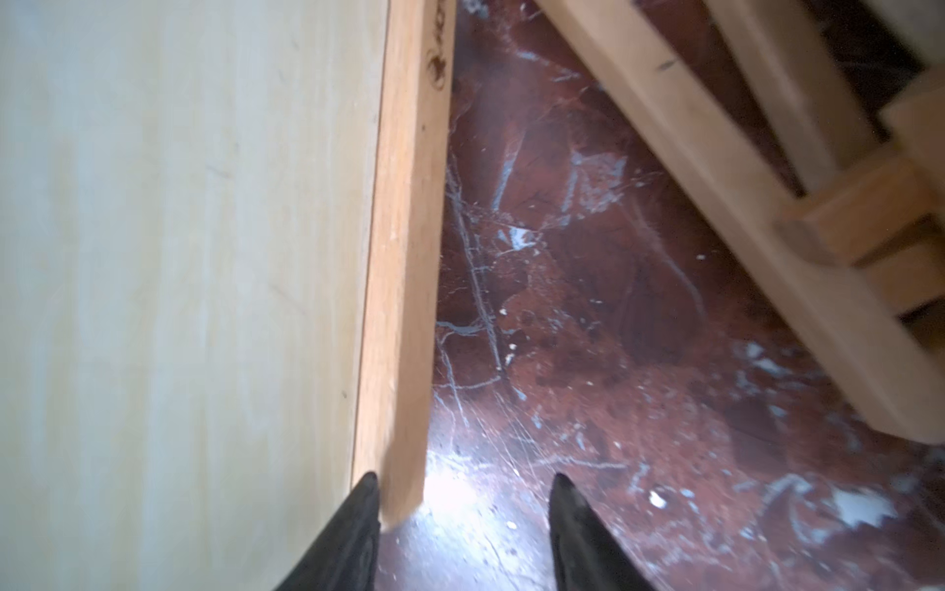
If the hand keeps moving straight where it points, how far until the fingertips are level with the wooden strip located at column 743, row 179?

Approximately 6.0 cm

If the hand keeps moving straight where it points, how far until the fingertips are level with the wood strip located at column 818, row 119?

Approximately 8.3 cm

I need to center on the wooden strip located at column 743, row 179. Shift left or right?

Right

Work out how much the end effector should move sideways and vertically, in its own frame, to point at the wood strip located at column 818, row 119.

Right 13.8 cm, up 8.8 cm

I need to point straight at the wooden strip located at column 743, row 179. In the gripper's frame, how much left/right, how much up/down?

Right 9.8 cm, up 7.0 cm

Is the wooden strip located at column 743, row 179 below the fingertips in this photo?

No

